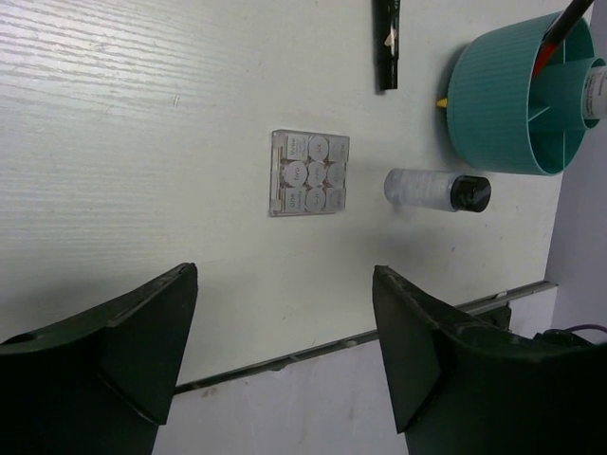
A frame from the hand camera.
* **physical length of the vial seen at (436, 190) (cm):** 9.6
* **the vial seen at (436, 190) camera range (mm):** 320
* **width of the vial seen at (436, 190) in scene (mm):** 32
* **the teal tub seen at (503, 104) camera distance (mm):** 329
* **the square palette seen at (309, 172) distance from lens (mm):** 297
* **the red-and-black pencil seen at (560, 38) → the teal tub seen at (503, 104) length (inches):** 2.6
